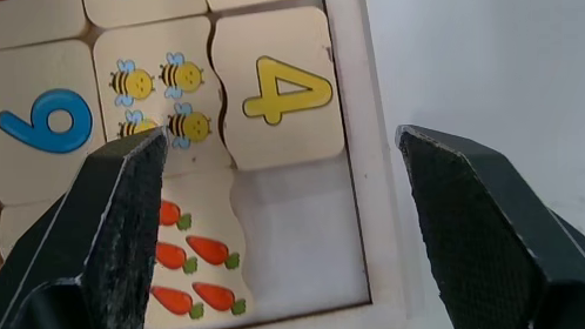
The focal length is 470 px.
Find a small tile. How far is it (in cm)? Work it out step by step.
Position in the image: (274, 64)
Opposite edges: (266, 12), (287, 163)
Size in pixels = √((287 − 266)² + (163 − 12)²) = 152 px
Real size ≈ 3.6 cm
Distance from the camera = focal length × real size ÷ size in pixels = 470 × 3.6 ÷ 152 = 11.1 cm
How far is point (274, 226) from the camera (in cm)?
11.2
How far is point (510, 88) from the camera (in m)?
0.115
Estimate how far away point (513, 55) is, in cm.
11.5
